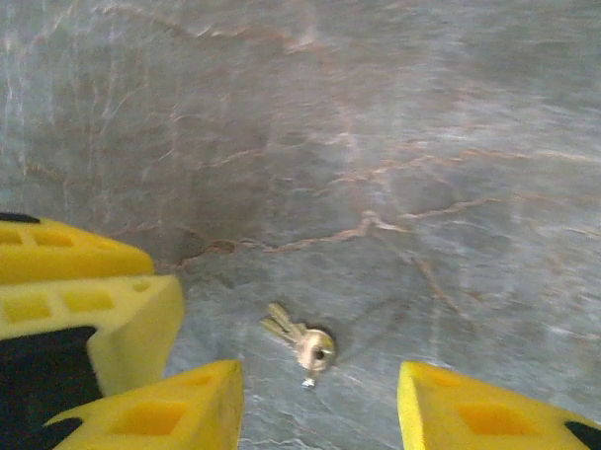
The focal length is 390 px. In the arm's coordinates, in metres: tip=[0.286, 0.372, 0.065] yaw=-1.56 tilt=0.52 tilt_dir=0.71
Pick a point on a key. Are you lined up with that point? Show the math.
Key: pixel (301, 343)
Going straight down, the gripper lands at: (366, 325)
Error right in the picture ≈ -0.025 m
Error up in the picture ≈ -0.010 m
Picture right, in the arm's axes = (cos(yaw), sin(yaw)) = (cos(-1.56), sin(-1.56)) = (0.011, -1.000)
Picture up, in the arm's axes = (-sin(yaw), cos(yaw)) = (1.000, 0.011)
Move = error right · picture right + error up · picture up = -0.025 · (0.011, -1.000) + (-0.010) · (1.000, 0.011) = (-0.010, 0.025) m
New position = tip + move = (0.286, 0.372) + (-0.010, 0.025) = (0.276, 0.397) m
Length of the move = √((-0.010)² + 0.025²) = 0.027 m
Lined up (within 0.02 m)? 0.027 ≥ 0.02, so no
